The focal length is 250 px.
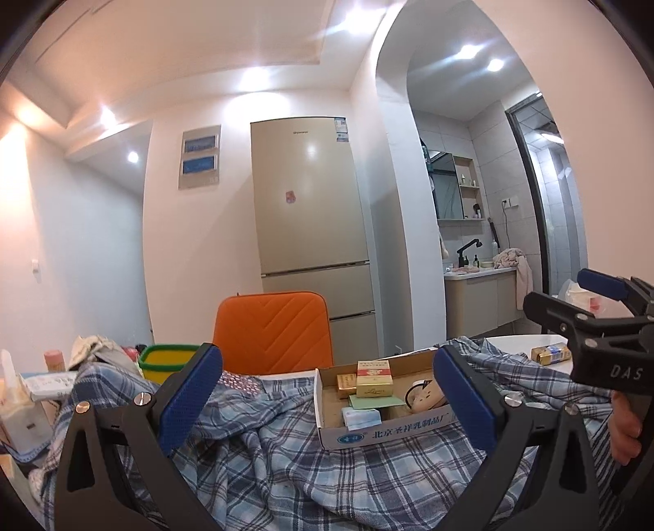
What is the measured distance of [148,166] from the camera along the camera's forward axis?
1.47 metres

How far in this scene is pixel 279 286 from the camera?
3.754 ft

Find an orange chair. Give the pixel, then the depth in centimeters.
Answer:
[274, 331], 63.1 centimeters

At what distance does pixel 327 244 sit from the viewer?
3.879 feet

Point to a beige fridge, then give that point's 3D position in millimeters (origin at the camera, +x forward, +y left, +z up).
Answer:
(311,221), at (1171, 68, 243)

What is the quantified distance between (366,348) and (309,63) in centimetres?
195.6

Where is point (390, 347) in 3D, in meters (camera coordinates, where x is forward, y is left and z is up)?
(1.658, -0.455, -0.521)

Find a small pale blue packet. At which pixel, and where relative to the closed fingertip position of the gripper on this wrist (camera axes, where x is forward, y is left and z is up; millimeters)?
(362, 417), offset (128, -43, -135)

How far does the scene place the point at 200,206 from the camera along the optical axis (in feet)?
5.10

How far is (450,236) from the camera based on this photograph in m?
1.86

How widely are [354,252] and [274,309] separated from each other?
0.65m

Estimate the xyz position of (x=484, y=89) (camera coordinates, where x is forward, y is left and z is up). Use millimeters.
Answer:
(1390, -1367, 1578)

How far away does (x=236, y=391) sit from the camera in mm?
389

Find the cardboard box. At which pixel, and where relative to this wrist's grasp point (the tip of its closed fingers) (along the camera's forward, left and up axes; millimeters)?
(388, 425), offset (124, -76, -148)

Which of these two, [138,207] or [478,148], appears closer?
[478,148]

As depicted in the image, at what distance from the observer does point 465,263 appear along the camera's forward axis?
181.3cm

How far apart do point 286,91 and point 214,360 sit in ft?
7.18

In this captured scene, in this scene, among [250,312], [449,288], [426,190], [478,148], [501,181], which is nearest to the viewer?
[250,312]

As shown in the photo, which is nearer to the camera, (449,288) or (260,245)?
(260,245)

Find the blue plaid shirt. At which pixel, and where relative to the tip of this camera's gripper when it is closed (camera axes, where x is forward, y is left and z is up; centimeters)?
(286, 462), offset (8.8, 4.3, -17.6)

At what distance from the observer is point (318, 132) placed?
1180 mm

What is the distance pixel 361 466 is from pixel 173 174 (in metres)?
1.98
